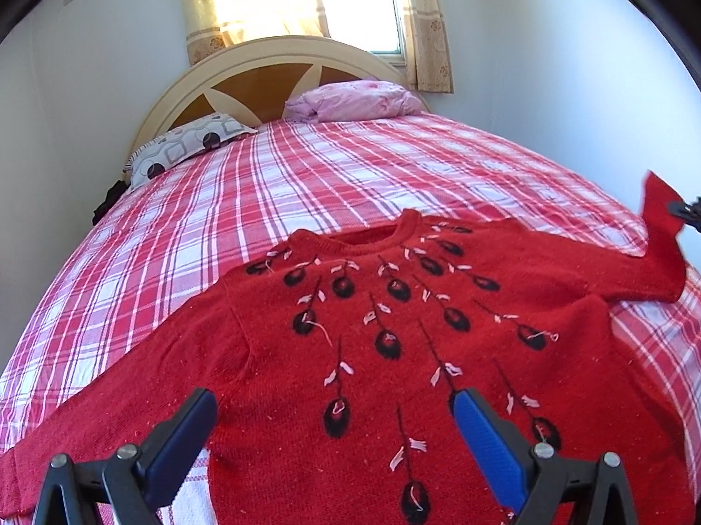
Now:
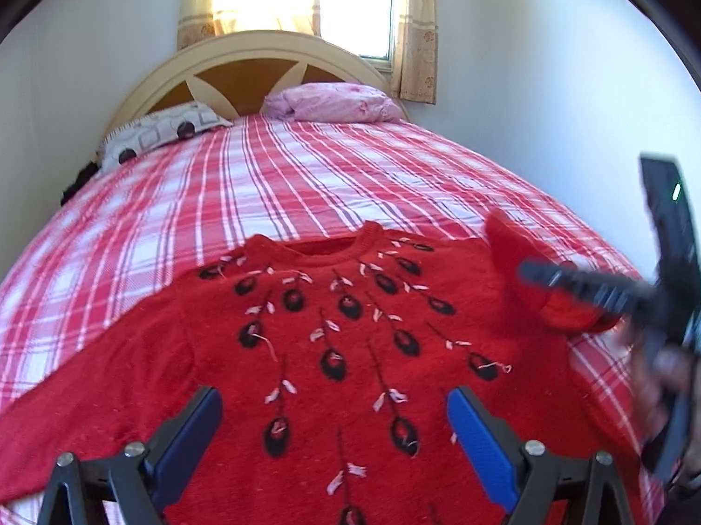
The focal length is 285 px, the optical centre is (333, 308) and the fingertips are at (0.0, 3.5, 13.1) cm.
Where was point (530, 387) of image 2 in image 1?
[578, 355]
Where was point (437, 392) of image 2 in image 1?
[490, 363]
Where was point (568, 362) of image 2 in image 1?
[611, 331]
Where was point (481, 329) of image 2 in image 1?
[526, 302]
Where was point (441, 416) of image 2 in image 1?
[496, 387]
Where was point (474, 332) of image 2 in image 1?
[520, 305]
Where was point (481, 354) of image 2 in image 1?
[528, 325]
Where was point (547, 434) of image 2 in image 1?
[597, 399]
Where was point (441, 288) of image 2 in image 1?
[484, 266]
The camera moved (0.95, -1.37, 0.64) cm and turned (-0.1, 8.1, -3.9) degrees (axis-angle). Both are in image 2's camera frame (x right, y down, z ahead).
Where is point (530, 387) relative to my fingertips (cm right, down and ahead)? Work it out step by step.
Match in image 1: (578, 355)
Lens distortion: significant, but it mostly cancels in the depth
Corrected for the turn = (578, 355) rotated by (0.1, -8.1, 3.9) degrees = (512, 363)
Parallax in y = 363 − 387 = -24 px
Pixels from centre = 363 − 308 = 55 px
Depth = (focal length × move down − pixels from centre × move ahead) ÷ parallax = (285 × (-1.37) − 55 × 0.64) ÷ (-24) = (-390.45 − 35.2) ÷ (-24) = -425.65 ÷ (-24) = 17.7 cm
Right of the camera ≈ 15.4 cm
Down from the camera ≈ 6.2 cm
From the fingertips = (right, down, depth) − fingertips = (15.4, 6.2, 17.7) − (0.0, 3.5, 13.1) = (15.4, 2.7, 4.6) cm
Between the fingers? no
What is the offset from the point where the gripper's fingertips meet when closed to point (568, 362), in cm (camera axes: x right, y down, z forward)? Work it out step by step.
Match in image 1: (611, 331)
Lens distortion: too large to triangulate
Estimated depth ≈ 19.4 cm
Right of the camera ≈ 21.9 cm
Down from the camera ≈ 5.1 cm
From the fingertips = (right, down, depth) − fingertips = (21.9, 5.1, 19.4) − (0.0, 3.5, 13.1) = (21.9, 1.6, 6.3) cm
Between the fingers? no
